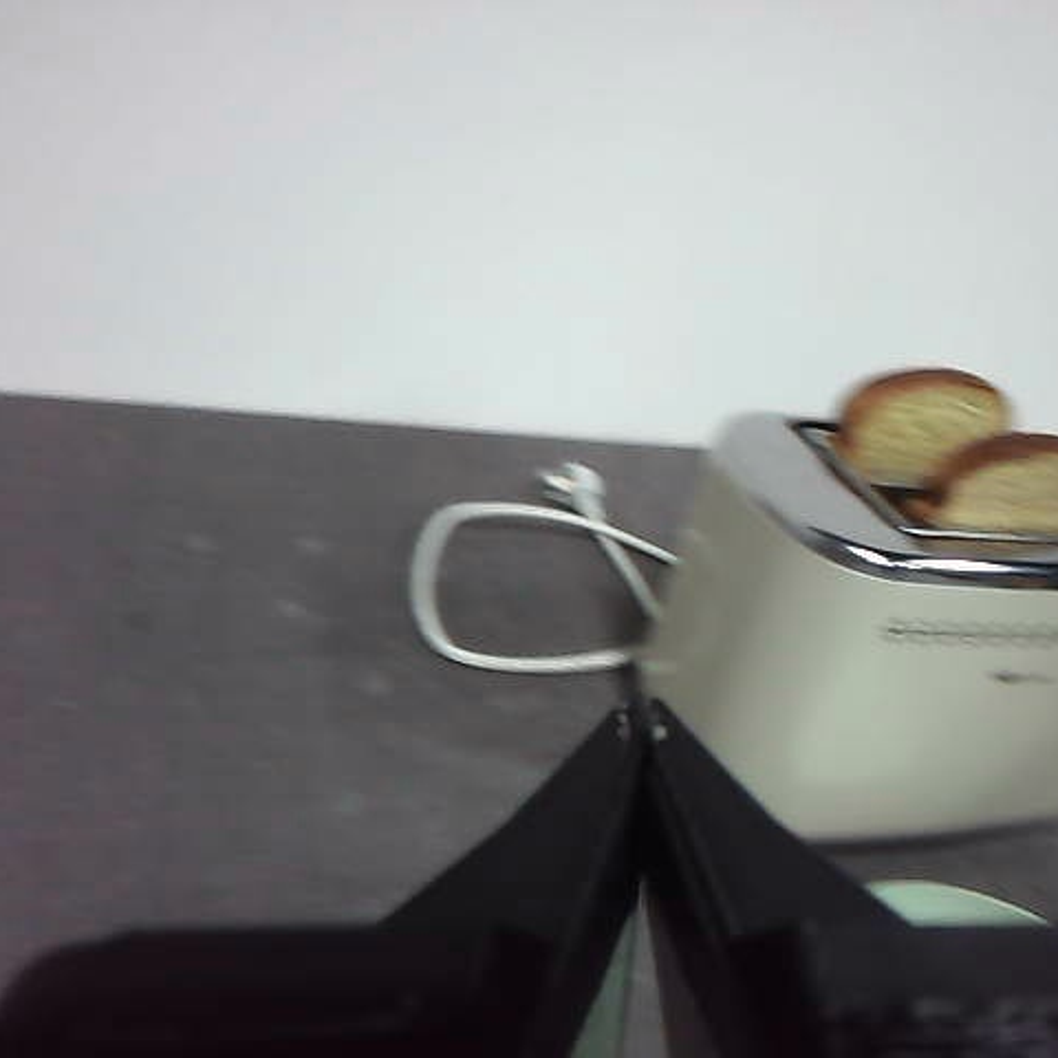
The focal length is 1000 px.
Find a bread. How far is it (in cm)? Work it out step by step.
Position in the image: (904, 419)
Edge pixels: (850, 461), (979, 377)
Size in the image = √((979 − 850)² + (461 − 377)²) = 154 px
Real size ≈ 7.9 cm
Distance from the camera = focal length × real size / size in the image = 1000 × 7.9 / 154 = 51.3 cm
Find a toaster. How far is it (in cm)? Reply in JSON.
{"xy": [900, 677], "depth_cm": 43.7}
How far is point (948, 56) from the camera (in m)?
0.81
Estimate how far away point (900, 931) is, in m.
0.06
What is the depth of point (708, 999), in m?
0.08
